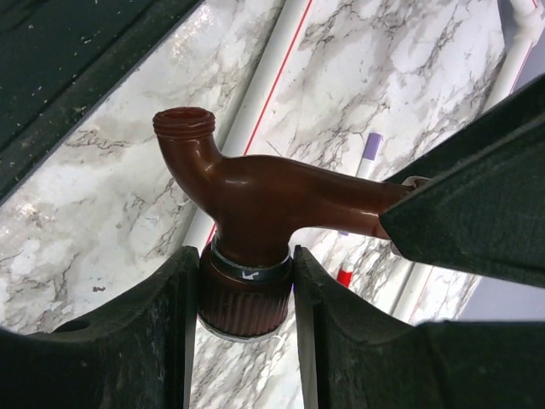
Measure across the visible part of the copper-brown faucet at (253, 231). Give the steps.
Physical size ~ 6.5 cm
Endpoints: (216, 331), (281, 157)
Size in the image = sqrt((281 - 216)**2 + (331 - 157)**2) = 186 px
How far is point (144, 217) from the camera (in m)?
0.297
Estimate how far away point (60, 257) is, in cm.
26.9
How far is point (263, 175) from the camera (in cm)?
11.7
